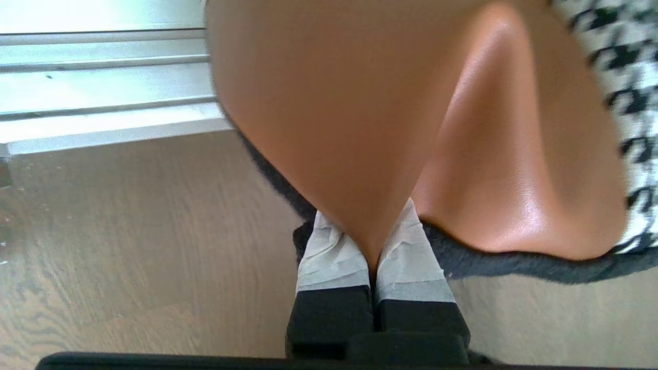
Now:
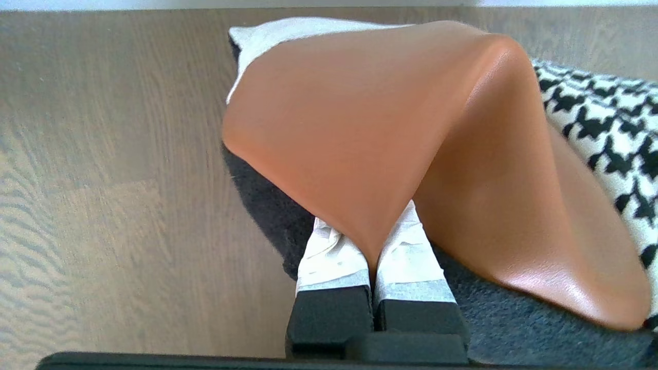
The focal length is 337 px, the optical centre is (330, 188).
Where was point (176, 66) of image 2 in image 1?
[205, 204]
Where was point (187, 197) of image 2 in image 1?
[216, 331]
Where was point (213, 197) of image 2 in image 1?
[242, 328]
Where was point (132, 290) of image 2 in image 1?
out of view
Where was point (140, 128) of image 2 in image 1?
[169, 270]
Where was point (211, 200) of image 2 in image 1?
[240, 331]
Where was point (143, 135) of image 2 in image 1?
[172, 276]
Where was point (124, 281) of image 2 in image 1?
out of view
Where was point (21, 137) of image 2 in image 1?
[48, 296]
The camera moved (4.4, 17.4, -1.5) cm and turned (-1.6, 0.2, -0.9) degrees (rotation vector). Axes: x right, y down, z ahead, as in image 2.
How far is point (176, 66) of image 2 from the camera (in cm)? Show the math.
Match in image 1: (205, 204)
Lens distortion: small
Without the rotation = (205, 204) rotated by (1.6, -0.2, 0.9) degrees = (204, 193)
Disparity in y = 193 - 66 = 127 px
Pixels from centre = 193 - 188 = 5 px
Depth = (focal length * move down - pixels from centre * move ahead) / disparity = (337 * 17.4 - 5 * (-1.5)) / 127 = (5863.8 - (-7.5)) / 127 = 5871.3 / 127 = 46.2 cm
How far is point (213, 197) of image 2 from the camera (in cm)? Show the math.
Match in image 1: (242, 328)
Lens distortion: small
Without the rotation = (242, 328) rotated by (1.6, -0.2, 0.9) degrees = (240, 316)
Disparity in y = 316 - 197 = 119 px
Pixels from centre = 316 - 188 = 128 px
Depth = (focal length * move down - pixels from centre * move ahead) / disparity = (337 * 17.4 - 128 * (-1.5)) / 119 = (5863.8 - (-192)) / 119 = 6055.8 / 119 = 50.9 cm
